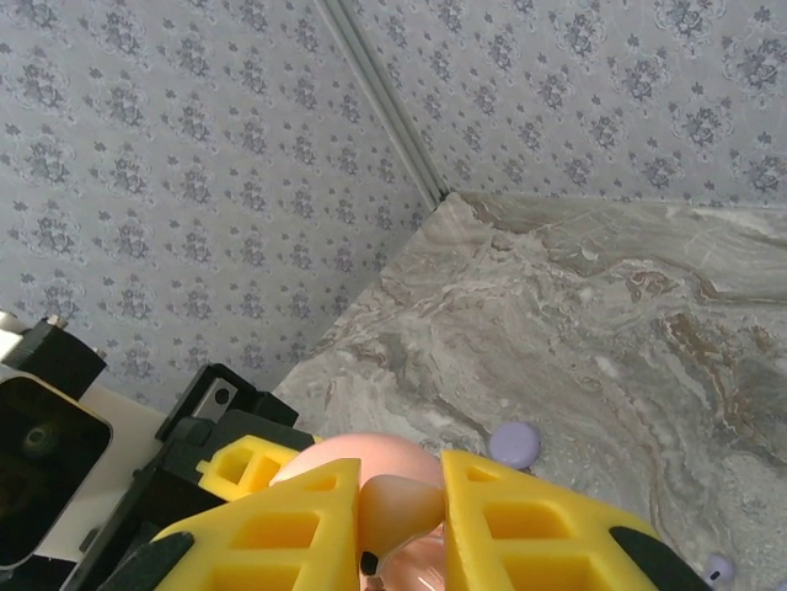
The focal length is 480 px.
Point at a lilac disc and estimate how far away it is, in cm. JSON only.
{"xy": [515, 445], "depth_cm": 47.2}
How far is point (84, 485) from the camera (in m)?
0.14
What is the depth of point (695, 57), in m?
0.49
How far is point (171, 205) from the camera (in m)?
0.67
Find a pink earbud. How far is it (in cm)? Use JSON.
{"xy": [406, 502], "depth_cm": 8.8}
